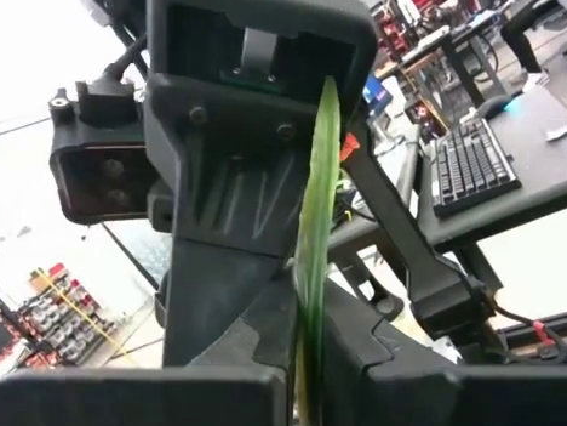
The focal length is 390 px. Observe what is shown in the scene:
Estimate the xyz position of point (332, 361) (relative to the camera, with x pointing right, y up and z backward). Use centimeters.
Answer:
(0.9, -2.7, -7.1)

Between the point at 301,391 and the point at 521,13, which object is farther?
the point at 521,13

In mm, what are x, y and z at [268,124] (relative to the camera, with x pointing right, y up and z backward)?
(-5, 26, -116)

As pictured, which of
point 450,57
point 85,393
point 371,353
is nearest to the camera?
point 85,393

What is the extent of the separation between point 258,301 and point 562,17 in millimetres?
4312

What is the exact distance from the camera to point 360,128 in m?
0.505

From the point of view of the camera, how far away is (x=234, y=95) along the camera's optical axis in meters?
0.112

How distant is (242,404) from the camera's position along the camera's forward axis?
34 millimetres

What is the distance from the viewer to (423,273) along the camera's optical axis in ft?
1.649

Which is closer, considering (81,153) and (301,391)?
(301,391)

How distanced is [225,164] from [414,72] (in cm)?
379.0

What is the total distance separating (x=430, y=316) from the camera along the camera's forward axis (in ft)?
1.593

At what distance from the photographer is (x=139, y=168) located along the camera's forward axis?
17.6cm

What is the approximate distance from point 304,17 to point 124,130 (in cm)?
9.8

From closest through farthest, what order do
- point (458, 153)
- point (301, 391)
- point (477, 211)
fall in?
1. point (301, 391)
2. point (477, 211)
3. point (458, 153)

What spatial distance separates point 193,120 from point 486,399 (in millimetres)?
101

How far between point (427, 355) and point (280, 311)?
0.091ft

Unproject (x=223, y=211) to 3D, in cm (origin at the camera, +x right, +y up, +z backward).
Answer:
(-1.7, 0.0, -11.0)

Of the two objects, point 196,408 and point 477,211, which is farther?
point 477,211

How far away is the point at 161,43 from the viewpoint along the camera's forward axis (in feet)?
0.356

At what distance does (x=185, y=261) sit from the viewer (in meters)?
0.099

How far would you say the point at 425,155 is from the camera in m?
1.077

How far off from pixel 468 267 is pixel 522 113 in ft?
1.576
